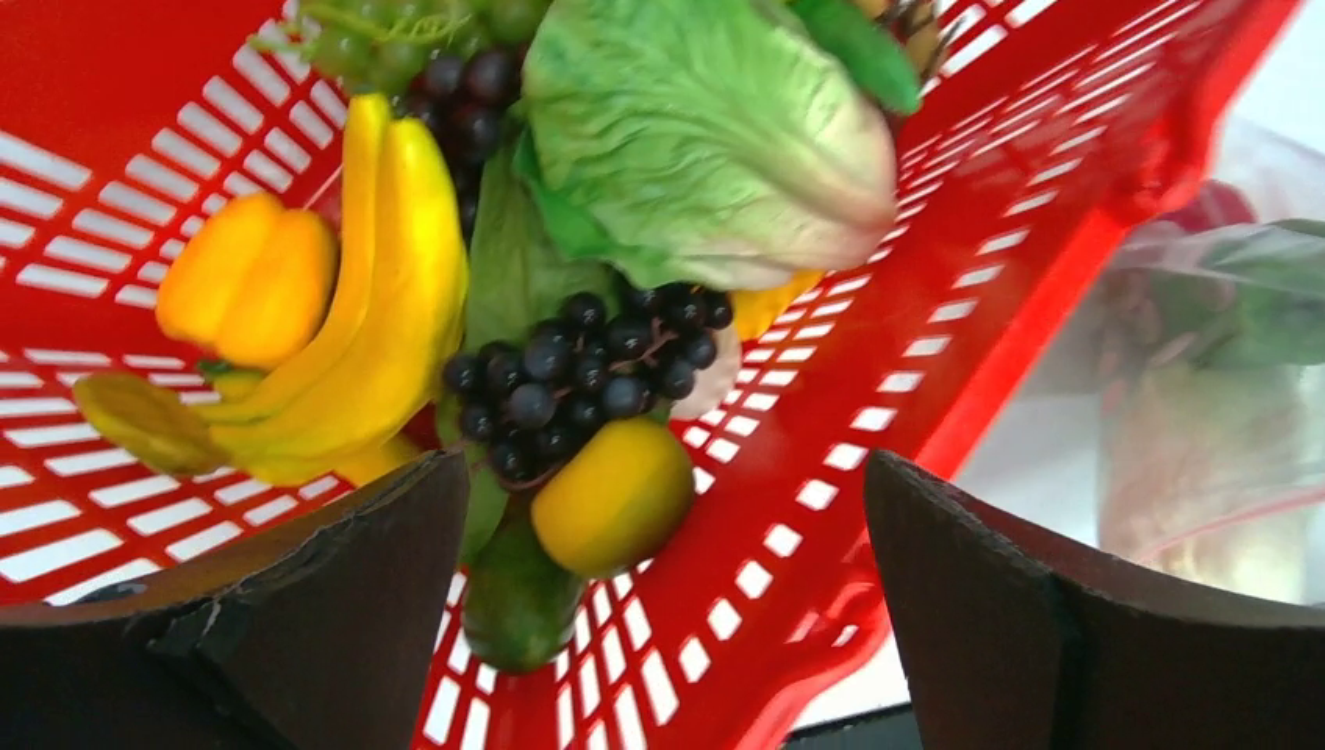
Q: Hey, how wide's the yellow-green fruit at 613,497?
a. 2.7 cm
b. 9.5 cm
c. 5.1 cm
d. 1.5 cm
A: c
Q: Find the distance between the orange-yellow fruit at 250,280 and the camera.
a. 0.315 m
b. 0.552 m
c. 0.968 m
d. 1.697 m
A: a
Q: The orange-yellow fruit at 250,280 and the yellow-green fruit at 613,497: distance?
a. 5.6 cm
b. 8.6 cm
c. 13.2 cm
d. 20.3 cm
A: d
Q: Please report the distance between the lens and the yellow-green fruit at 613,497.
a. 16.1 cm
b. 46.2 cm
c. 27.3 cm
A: c
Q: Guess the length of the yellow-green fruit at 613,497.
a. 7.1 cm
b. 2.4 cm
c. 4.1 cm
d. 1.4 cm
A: a
